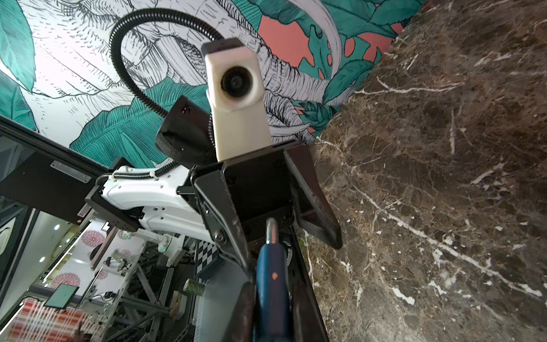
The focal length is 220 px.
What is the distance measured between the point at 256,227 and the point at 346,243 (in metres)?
0.280

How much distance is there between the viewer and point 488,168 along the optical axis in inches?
11.29

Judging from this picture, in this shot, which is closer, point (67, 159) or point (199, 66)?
point (199, 66)

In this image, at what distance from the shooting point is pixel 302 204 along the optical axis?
6.85 inches

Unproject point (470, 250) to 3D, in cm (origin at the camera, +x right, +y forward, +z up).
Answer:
(23.5, 26.1, -8.8)

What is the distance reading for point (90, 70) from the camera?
1.817ft

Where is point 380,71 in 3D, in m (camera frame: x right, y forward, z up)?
(0.285, 0.578, 0.248)

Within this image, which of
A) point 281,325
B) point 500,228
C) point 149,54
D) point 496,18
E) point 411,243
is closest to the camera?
point 281,325

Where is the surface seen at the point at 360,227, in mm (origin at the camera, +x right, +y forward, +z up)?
(160, 399, -97)

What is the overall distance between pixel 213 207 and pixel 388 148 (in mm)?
404

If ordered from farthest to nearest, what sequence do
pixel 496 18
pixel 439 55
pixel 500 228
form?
pixel 439 55
pixel 496 18
pixel 500 228

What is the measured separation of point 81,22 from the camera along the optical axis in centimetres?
50.5

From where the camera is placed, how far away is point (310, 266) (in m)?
0.450

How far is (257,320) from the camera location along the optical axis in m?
0.070

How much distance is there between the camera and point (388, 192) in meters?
0.387

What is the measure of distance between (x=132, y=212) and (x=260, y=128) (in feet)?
1.155

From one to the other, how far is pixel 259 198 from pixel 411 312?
0.836ft

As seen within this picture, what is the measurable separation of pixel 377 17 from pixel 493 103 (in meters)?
0.426

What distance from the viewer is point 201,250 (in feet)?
2.788

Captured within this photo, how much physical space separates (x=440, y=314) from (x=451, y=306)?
0.051ft

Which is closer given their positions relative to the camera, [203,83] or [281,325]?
[281,325]

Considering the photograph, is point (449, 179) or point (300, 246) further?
point (300, 246)

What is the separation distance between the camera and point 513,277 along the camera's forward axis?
0.224 meters
